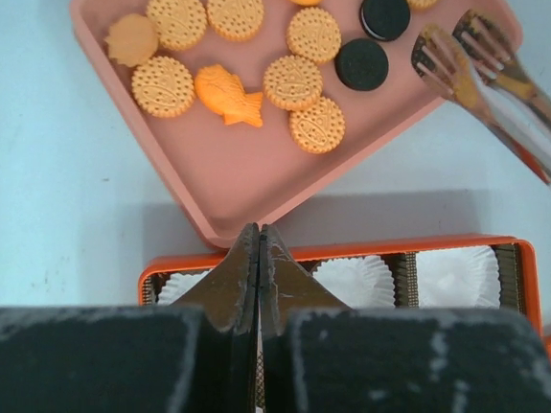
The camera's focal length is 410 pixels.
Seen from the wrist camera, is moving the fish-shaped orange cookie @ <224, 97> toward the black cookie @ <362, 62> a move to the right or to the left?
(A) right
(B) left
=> A
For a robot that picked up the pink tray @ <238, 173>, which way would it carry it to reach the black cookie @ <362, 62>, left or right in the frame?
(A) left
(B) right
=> B
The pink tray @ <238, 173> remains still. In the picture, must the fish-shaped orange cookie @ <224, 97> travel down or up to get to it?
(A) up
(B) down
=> B
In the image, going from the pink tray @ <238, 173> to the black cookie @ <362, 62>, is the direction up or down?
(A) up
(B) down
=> A
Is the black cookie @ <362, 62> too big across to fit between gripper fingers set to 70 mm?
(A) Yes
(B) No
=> B
